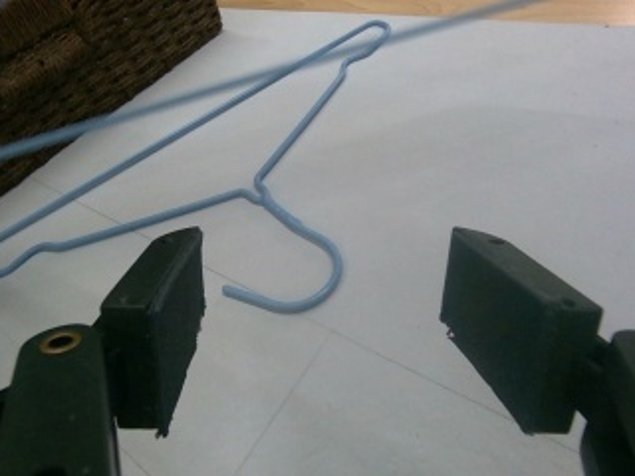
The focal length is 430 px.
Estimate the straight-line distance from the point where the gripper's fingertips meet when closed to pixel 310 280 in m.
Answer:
0.110

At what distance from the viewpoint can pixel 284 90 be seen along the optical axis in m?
0.347

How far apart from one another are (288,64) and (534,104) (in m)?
0.197

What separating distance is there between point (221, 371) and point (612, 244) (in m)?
0.187

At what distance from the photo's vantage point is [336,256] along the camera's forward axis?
225mm

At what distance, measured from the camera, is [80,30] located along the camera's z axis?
33.2 cm

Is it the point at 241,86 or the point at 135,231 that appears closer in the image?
the point at 135,231

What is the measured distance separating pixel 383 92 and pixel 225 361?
223mm

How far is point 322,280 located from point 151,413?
15.3 centimetres

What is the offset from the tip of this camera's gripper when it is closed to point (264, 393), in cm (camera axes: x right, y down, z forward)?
(-2.3, 6.2, 7.4)

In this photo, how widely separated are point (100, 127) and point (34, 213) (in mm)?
101

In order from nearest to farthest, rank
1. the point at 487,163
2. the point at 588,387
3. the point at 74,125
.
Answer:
1. the point at 588,387
2. the point at 487,163
3. the point at 74,125

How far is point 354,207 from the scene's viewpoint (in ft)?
0.816

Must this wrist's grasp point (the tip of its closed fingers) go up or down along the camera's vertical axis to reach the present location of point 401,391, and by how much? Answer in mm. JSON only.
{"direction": "down", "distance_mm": 56}

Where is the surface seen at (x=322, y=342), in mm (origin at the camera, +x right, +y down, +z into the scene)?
(2, 48, 198)

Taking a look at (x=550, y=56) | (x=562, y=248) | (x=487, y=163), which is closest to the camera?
(x=562, y=248)

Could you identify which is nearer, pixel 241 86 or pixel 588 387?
pixel 588 387

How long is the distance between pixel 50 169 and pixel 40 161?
0.013 meters

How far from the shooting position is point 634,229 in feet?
0.683

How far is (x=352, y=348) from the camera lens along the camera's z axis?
194 mm

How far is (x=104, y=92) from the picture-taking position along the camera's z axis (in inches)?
14.36

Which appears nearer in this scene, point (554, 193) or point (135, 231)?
point (554, 193)

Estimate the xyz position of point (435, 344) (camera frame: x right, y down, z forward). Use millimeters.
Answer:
(50, 45, 188)

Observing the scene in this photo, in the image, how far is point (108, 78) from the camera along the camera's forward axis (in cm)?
36.4

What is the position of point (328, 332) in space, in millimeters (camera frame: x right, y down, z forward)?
(5, 44, 201)

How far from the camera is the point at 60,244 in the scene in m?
0.270

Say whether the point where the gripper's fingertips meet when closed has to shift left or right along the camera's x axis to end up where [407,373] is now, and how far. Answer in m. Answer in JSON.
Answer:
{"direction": "right", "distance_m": 0.037}
